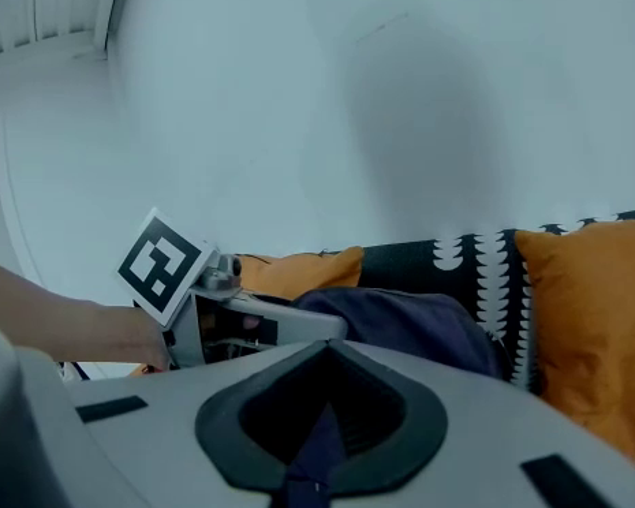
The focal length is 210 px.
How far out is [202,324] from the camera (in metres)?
0.15

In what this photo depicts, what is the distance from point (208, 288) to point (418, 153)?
0.35m

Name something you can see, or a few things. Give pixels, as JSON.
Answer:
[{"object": "thin strap", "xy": [316, 445]}]

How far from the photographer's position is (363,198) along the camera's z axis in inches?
15.61

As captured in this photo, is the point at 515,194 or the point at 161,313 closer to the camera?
the point at 161,313

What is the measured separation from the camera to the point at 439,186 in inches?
11.91

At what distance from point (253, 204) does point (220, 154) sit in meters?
0.20

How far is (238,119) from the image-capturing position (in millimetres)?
474

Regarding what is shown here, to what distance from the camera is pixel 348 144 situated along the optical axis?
0.35 m

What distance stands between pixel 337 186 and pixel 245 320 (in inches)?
13.24

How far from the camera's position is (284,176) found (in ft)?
1.58

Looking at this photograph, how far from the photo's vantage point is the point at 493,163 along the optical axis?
23.4 centimetres

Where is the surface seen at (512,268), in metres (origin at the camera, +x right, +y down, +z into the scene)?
(0.285, 0.026, 0.232)

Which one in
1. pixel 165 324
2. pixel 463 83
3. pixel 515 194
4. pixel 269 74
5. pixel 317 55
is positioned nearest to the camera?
pixel 165 324

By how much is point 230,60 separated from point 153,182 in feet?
3.64

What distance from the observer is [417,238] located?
372 millimetres

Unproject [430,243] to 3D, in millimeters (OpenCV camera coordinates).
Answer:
(202, -16, 338)

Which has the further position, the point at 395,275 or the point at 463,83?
the point at 395,275
